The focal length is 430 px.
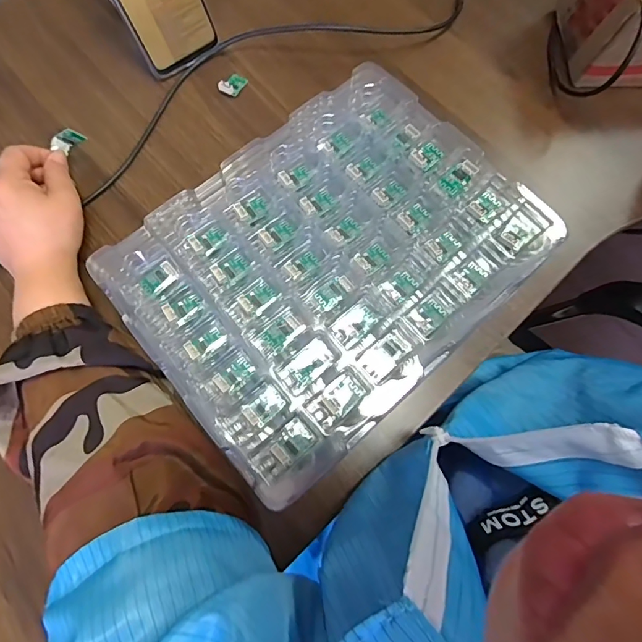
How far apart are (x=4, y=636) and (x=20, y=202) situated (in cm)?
28.7

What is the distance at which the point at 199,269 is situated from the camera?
0.31 meters

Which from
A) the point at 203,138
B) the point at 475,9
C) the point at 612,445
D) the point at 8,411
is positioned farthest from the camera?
the point at 475,9

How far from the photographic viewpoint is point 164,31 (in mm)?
366

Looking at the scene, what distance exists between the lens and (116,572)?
0.23 m

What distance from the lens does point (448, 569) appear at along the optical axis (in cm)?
19.6

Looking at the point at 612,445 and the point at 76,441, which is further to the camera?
the point at 76,441

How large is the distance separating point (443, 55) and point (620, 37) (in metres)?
0.15

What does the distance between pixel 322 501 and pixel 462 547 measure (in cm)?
13.0

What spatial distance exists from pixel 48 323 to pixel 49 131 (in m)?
0.21

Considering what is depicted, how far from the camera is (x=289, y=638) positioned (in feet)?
0.71

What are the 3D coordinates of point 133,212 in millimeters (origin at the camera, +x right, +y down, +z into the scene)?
(-165, -96, 364)

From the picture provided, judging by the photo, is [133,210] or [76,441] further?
[133,210]

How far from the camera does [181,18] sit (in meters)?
0.36

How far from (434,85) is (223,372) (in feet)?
1.12

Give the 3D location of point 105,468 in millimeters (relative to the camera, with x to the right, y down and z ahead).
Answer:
(-124, 83, 252)

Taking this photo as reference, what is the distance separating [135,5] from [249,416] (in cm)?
35.7

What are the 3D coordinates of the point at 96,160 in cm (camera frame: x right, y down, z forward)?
(-20.4, -14.6, 37.2)

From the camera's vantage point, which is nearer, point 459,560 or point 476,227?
point 459,560

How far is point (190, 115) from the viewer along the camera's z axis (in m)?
0.39

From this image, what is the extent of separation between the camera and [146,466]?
27.3 centimetres

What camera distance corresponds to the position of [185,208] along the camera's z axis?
30.9cm

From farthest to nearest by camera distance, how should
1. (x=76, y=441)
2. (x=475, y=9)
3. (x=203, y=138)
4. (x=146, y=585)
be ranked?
(x=475, y=9), (x=203, y=138), (x=76, y=441), (x=146, y=585)
